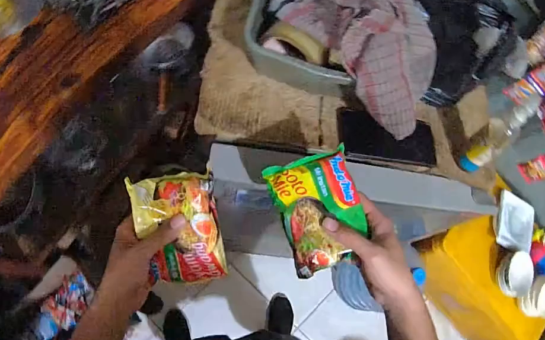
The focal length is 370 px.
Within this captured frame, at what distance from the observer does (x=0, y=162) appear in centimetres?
58.0

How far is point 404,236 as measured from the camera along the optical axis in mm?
1394

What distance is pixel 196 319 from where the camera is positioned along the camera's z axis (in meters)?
1.349

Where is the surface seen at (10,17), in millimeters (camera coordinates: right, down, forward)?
(-621, -384, 656)

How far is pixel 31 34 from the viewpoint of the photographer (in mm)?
663

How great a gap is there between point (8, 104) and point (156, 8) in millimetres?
392

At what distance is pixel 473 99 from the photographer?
0.621 meters

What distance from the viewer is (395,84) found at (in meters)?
0.458

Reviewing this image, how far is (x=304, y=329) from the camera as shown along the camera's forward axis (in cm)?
143.0

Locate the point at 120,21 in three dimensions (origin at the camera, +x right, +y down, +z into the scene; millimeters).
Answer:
(-318, -325, 690)

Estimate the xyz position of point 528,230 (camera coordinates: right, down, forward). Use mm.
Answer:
(1033, 225, 1182)

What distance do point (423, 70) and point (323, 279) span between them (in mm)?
1165

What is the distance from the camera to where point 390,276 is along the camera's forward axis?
0.371 meters

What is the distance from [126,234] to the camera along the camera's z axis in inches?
14.96

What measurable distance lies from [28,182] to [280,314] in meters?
1.101
